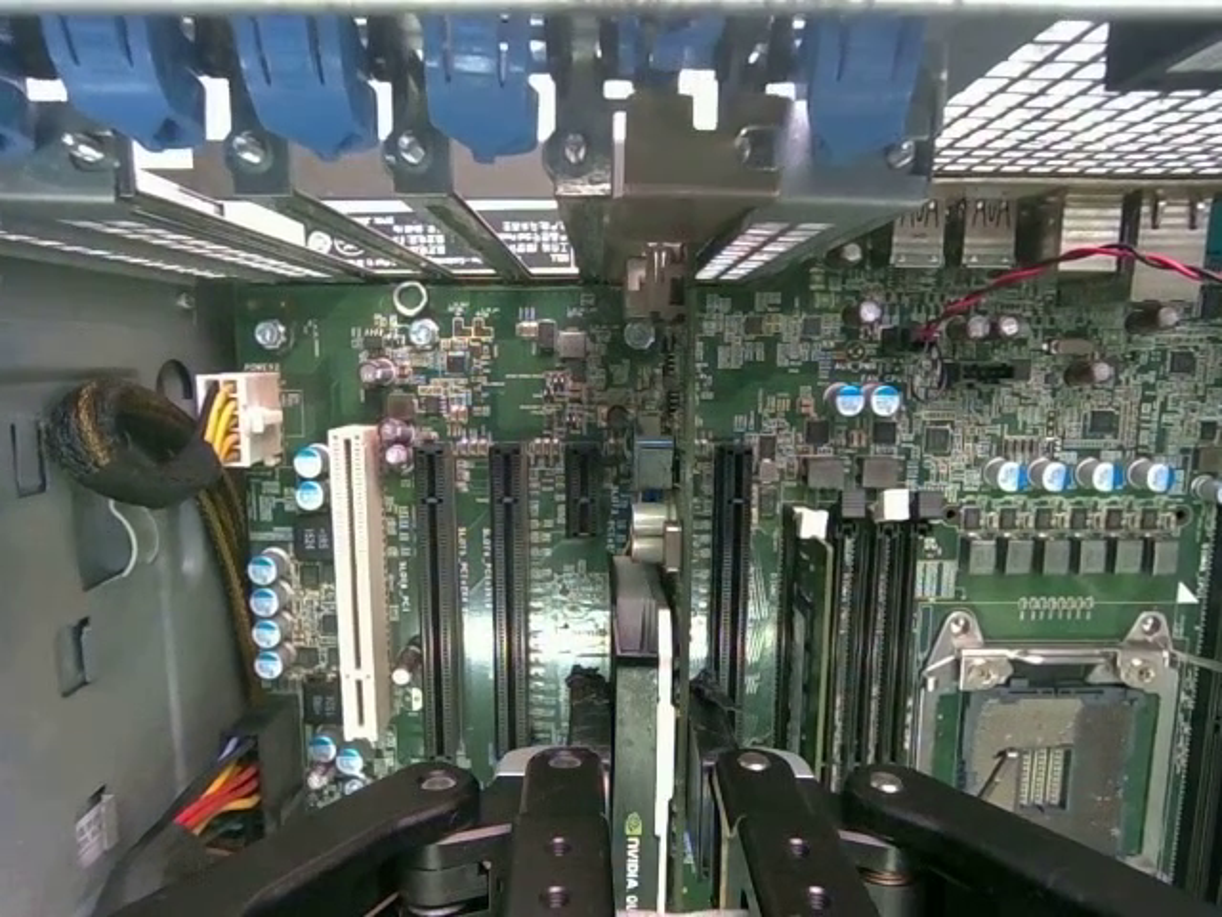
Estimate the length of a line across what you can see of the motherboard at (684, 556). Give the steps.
Actual size ≈ 27.4 cm
Edges: (252, 539), (1208, 577)
Size in the image = √((1208 − 252)² + (577 − 539)²) = 957 px
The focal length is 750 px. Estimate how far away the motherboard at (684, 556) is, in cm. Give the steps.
Depth = focal length × actual size / size in the image = 750 × 27.4 / 957 = 21.5 cm
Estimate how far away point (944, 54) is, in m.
0.09
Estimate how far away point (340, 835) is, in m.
0.09
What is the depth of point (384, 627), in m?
0.21
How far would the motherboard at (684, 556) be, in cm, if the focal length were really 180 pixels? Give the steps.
Depth = focal length × actual size / size in the image = 180 × 27.4 / 957 = 5.2 cm
